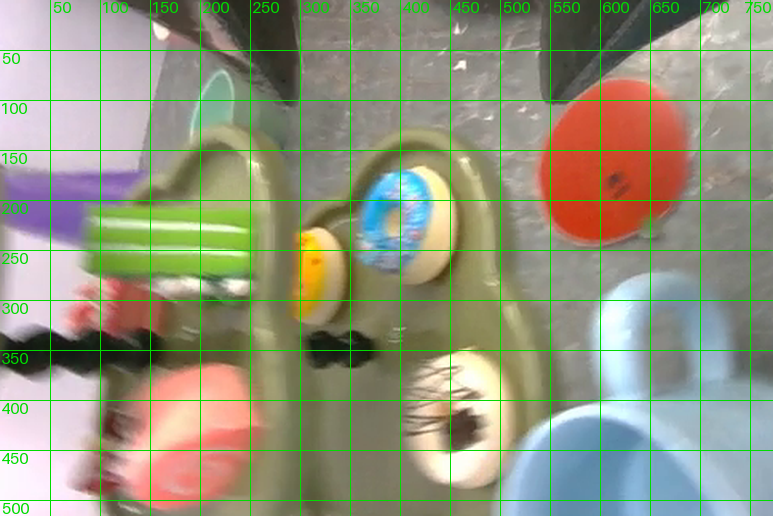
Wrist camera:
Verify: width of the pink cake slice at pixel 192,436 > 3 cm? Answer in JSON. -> {"value": true}
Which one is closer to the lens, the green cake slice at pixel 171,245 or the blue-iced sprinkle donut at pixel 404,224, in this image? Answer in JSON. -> {"value": "green cake slice"}
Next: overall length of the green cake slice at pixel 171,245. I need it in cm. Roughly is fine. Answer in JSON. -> {"value_cm": 7}
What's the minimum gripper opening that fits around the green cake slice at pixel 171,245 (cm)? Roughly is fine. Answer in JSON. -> {"value_cm": 3}
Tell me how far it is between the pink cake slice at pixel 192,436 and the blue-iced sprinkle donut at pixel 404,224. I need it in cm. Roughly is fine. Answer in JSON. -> {"value_cm": 16}
